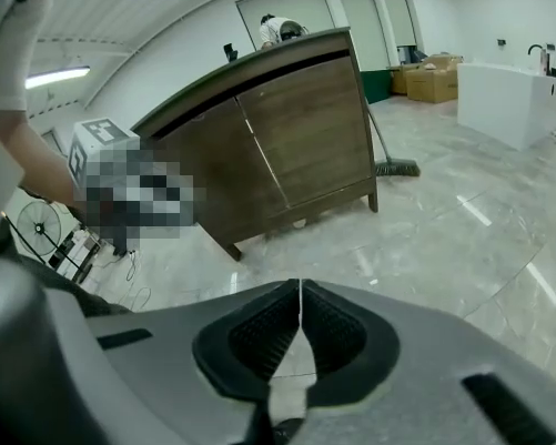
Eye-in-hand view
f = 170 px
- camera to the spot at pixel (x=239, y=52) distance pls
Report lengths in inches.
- Approximately 82.1 inches.
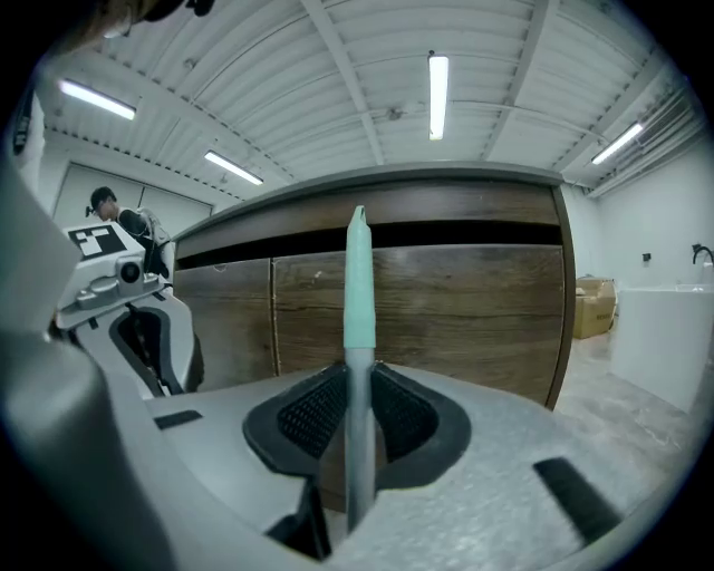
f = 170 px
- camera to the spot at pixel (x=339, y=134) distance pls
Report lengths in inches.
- Approximately 84.6 inches.
